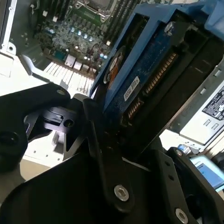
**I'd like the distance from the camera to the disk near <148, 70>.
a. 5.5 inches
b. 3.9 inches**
b.

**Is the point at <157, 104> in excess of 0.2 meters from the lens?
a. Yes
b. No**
b.

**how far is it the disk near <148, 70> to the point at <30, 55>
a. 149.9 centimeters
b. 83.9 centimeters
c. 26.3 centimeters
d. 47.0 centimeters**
c.

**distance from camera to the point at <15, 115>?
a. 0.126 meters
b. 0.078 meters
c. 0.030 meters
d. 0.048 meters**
b.

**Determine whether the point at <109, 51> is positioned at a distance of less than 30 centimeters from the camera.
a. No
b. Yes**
a.

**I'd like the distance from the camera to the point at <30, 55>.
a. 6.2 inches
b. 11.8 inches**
b.

